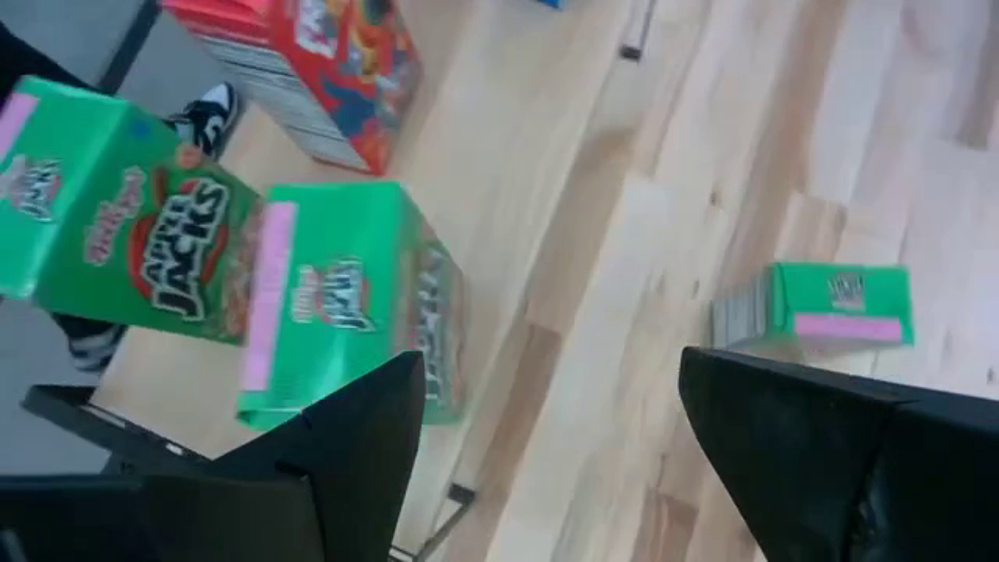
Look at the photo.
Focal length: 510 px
In 3D, how far are the fingertips from the green cereal box near column 130, row 219 in centimeters? Format: JSON
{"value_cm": 16.3}
